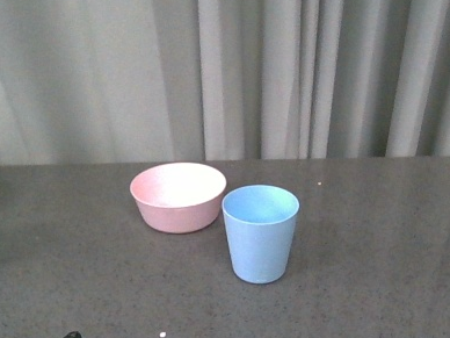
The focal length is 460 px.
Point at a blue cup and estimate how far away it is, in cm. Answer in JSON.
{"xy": [261, 213], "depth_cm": 50.1}
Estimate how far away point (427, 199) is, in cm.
63.6
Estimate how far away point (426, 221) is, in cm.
58.9
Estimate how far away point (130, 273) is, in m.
0.50
